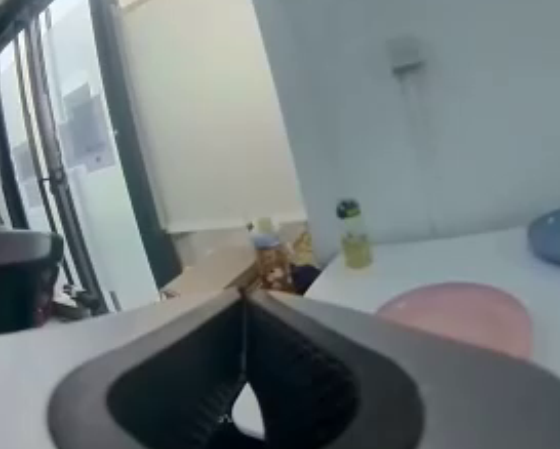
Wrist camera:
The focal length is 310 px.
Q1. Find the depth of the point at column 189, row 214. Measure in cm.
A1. 149.9 cm from the camera.

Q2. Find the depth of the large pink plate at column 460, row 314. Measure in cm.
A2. 50.3 cm from the camera.

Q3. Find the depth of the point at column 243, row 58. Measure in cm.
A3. 110.7 cm from the camera.

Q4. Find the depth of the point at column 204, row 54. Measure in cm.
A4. 116.0 cm from the camera.

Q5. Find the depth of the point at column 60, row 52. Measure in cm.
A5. 143.9 cm from the camera.

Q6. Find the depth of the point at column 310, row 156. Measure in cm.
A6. 85.4 cm from the camera.

